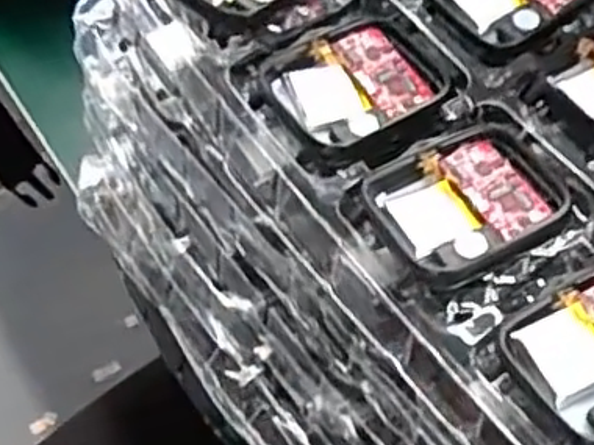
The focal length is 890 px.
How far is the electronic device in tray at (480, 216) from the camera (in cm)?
21.3
